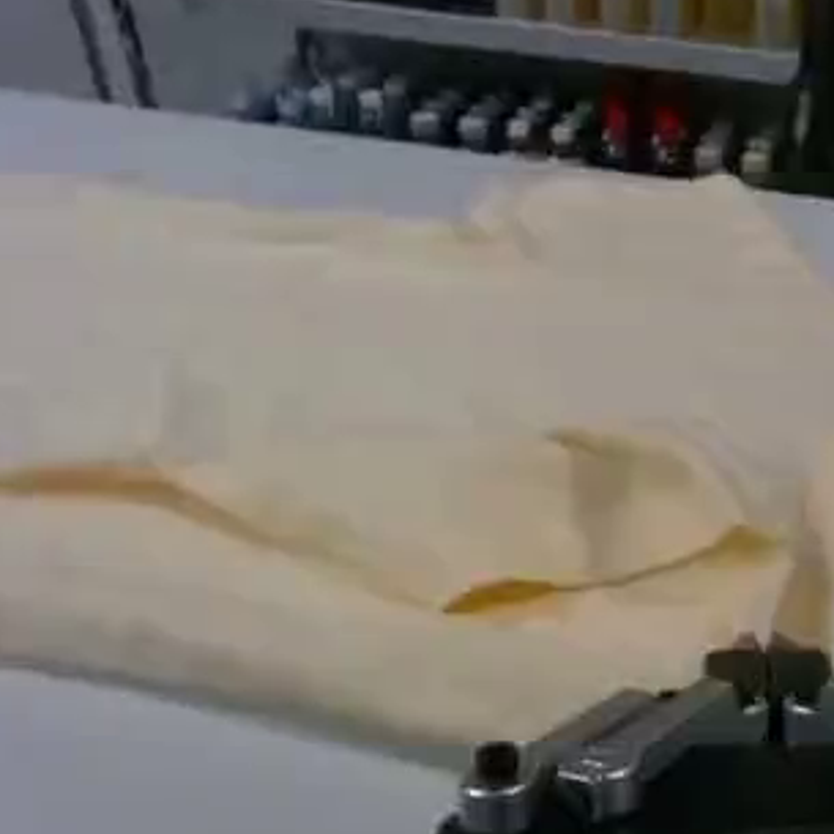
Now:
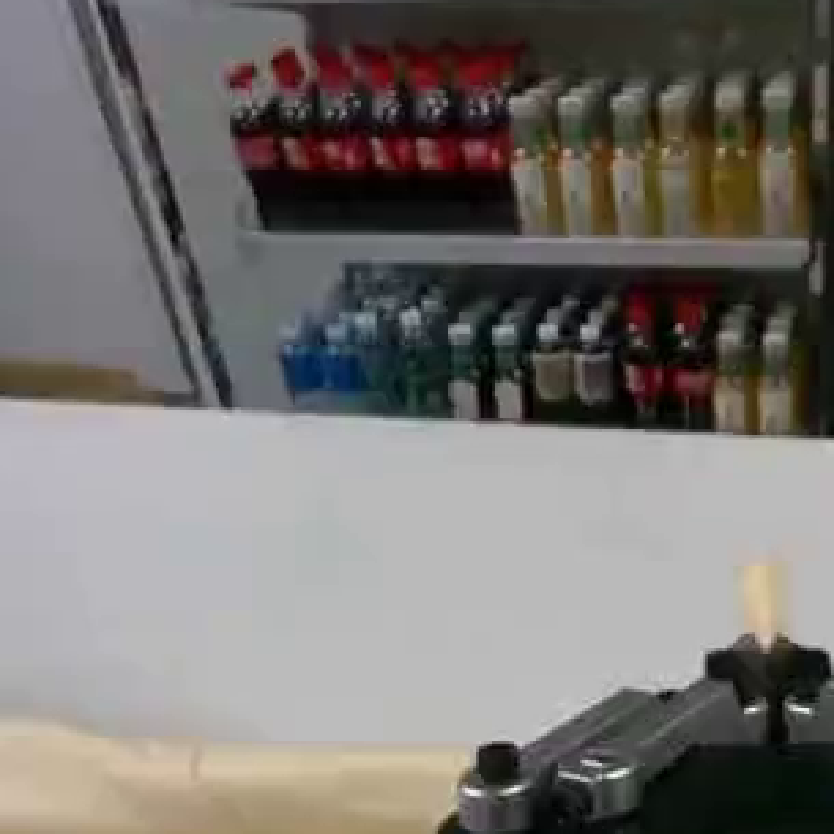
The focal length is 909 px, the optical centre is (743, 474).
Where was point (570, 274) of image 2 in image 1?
[544, 70]
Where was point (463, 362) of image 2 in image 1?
hidden
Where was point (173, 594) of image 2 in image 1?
[135, 260]
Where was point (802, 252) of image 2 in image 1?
[792, 66]
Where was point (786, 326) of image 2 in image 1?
[767, 149]
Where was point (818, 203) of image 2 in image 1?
[814, 15]
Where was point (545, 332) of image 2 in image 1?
[516, 128]
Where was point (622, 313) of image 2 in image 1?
[598, 118]
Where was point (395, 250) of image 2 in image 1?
[353, 17]
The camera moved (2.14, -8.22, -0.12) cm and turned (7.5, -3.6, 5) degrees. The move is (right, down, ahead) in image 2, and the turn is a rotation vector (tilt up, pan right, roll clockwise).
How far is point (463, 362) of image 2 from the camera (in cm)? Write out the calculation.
Same point in image 1: hidden, so can't triangulate
Estimated depth ≈ 144.8 cm
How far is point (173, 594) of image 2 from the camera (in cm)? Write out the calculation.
Same point in image 1: (135, 260)
Lens distortion: too large to triangulate
Estimated depth ≈ 46.7 cm
